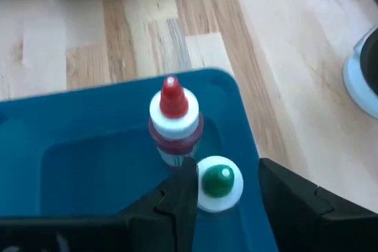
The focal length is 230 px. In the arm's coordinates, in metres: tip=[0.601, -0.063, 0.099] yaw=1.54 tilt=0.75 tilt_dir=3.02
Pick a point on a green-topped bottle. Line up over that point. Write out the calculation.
Green-topped bottle: pixel (219, 180)
Going straight down, the gripper lands at: (229, 165)
Gap right in the picture ≈ -0.006 m
Gap up in the picture ≈ -0.007 m
Picture right, in the arm's axes = (cos(yaw), sin(yaw)) = (cos(1.54), sin(1.54)) = (0.031, 1.000)
Picture up, in the arm's axes = (-sin(yaw), cos(yaw)) = (-1.000, 0.031)
Move = gap right × picture right + gap up × picture up = -0.006 × (0.031, 1.000) + (-0.007) × (-1.000, 0.031) = (0.007, -0.006) m
Target = tip + move = (0.601, -0.063) + (0.007, -0.006) = (0.608, -0.069) m
Distance to move = √(0.007² + (-0.006)²) = 0.009 m
Lined up before moving (within 0.02 m)? 0.009 < 0.02, so yes
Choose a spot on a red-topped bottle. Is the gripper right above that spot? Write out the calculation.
Red-topped bottle: pixel (173, 119)
Going straight down, the gripper lands at: (229, 165)
Gap right in the picture ≈ -0.029 m
Gap up in the picture ≈ 0.025 m
Picture right, in the arm's axes = (cos(yaw), sin(yaw)) = (cos(1.54), sin(1.54)) = (0.031, 1.000)
Picture up, in the arm's axes = (-sin(yaw), cos(yaw)) = (-1.000, 0.031)
Move = gap right × picture right + gap up × picture up = -0.029 × (0.031, 1.000) + 0.025 × (-1.000, 0.031) = (-0.026, -0.028) m
Target = tip + move = (0.601, -0.063) + (-0.026, -0.028) = (0.575, -0.091) m
Distance to move = √((-0.026)² + (-0.028)²) = 0.038 m
Lined up (within 0.02 m)? 0.038 ≥ 0.02, so no
